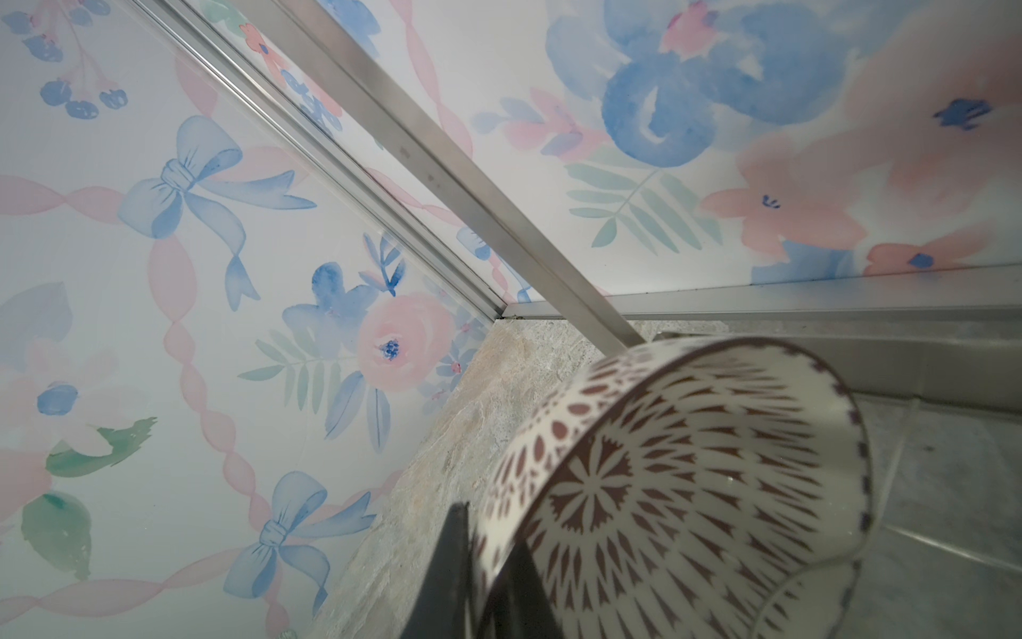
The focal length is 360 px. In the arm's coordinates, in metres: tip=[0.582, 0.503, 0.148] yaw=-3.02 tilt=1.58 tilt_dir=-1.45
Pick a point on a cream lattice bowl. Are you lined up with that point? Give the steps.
Cream lattice bowl: pixel (676, 513)
Spot straight below the gripper: (576, 590)
Offset right in the image ≈ 0.033 m
Offset up in the image ≈ 0.015 m
Image right, in the arm's axes = (cos(yaw), sin(yaw)) = (cos(-3.02), sin(-3.02)) = (-0.993, -0.121)
Image up, in the arm's axes = (-sin(yaw), cos(yaw)) = (0.121, -0.993)
Move = offset right × image right + offset up × image up = 0.033 × (-0.993, -0.121) + 0.015 × (0.121, -0.993) = (-0.031, -0.019) m
New position = tip + move = (0.582, 0.503) + (-0.031, -0.019) = (0.551, 0.484) m
Distance to move = √((-0.031)² + (-0.019)²) = 0.036 m
Lined up (within 0.02 m)? 0.036 ≥ 0.02, so no
